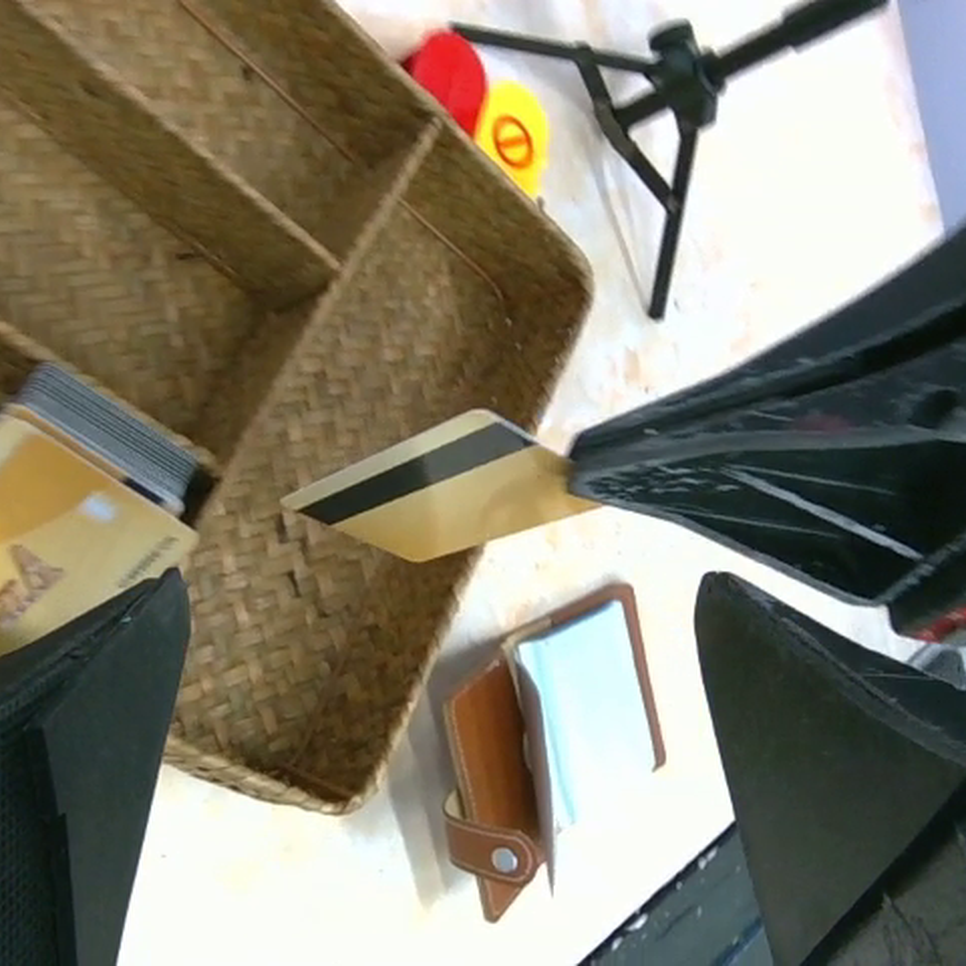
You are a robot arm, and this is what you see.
can u tell if the gold rectangular credit card at 31,538 is left or right of gripper
=> Left.
Need to know: does aligning with the card holder at 492,814 require a leftward move of the jaws?
=> No.
fingertips to the card holder at 492,814, forward component along the gripper's pointing direction only?
=> Approx. 4.6 cm.
